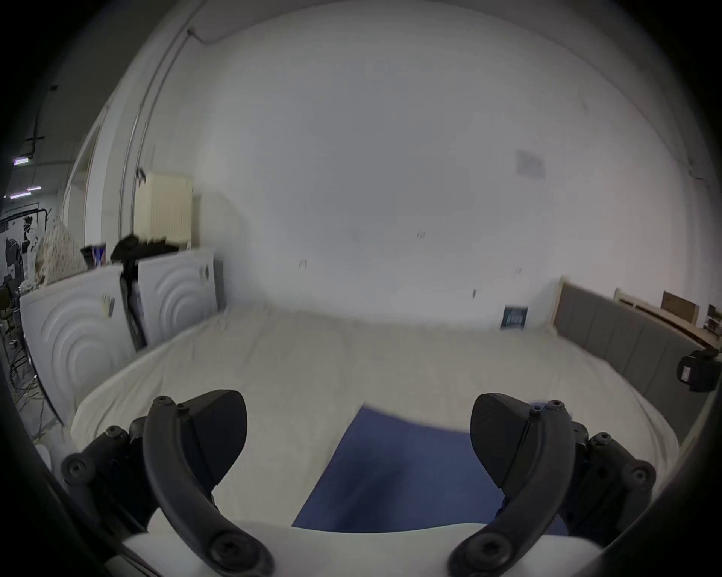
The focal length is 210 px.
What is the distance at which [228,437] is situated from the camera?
5.9 cm

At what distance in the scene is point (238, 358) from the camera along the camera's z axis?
1.463 ft

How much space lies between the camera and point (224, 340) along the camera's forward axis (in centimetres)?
47.5

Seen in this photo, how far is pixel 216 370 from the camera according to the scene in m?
0.383

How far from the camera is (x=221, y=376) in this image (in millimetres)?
376

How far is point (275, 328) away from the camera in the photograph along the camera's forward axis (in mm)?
618
